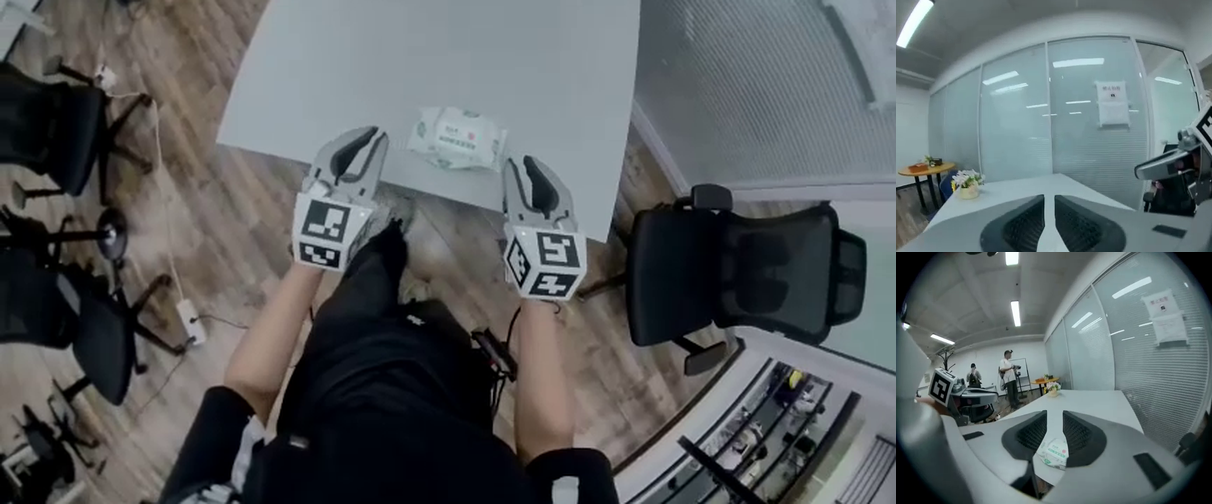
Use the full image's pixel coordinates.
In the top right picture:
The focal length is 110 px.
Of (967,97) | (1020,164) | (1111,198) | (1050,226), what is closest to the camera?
(1050,226)

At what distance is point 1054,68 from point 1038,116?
62.6 centimetres

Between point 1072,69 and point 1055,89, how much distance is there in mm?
312

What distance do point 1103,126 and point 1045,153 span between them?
71.0cm

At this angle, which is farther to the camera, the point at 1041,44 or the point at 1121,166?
the point at 1041,44

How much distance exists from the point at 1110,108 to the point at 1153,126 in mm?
529

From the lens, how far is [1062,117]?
4.103 feet

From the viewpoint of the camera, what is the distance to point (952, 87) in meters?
1.87

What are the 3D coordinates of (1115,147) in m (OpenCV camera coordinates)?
(0.662, 0.214, 1.098)

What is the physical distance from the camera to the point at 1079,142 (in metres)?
1.19

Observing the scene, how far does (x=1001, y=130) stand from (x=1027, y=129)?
0.40 m

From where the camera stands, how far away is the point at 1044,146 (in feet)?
4.16

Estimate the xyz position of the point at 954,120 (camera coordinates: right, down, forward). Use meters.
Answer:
(-1.918, -0.157, 1.745)

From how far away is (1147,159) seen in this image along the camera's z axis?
100.0cm

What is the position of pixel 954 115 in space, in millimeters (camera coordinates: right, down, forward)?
(-1957, -249, 1762)

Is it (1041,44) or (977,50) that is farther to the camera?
(977,50)

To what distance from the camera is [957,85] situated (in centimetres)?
180.8

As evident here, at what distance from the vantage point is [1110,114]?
3.723ft

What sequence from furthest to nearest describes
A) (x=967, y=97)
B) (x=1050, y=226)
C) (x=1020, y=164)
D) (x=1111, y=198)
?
(x=967, y=97) > (x=1020, y=164) > (x=1111, y=198) > (x=1050, y=226)

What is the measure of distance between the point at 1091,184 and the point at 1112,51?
1.59 meters

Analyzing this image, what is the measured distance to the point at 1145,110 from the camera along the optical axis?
1.06 m

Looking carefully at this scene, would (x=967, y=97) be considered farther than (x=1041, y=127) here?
Yes

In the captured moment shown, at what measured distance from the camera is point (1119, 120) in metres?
1.11
